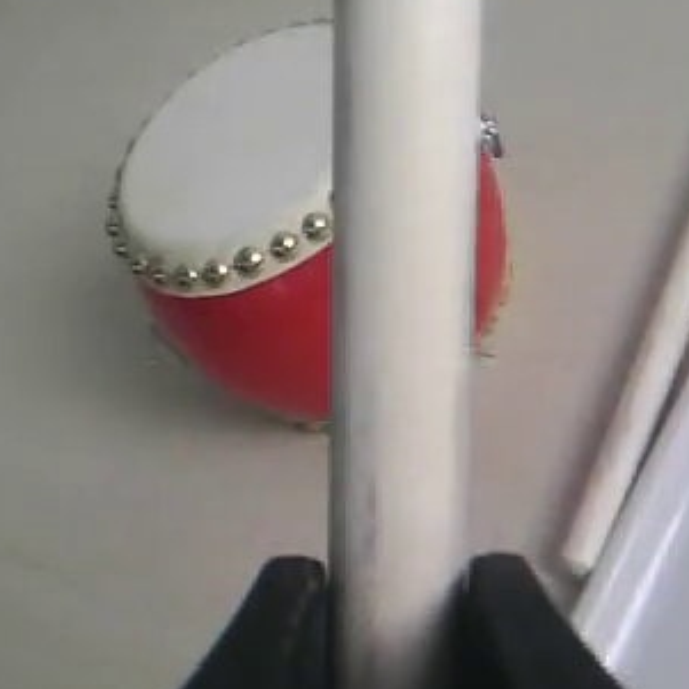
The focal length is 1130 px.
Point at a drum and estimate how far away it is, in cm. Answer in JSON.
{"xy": [218, 223], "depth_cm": 34.9}
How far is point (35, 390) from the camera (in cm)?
52.2
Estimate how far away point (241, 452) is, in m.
0.441
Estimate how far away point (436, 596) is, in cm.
11.4
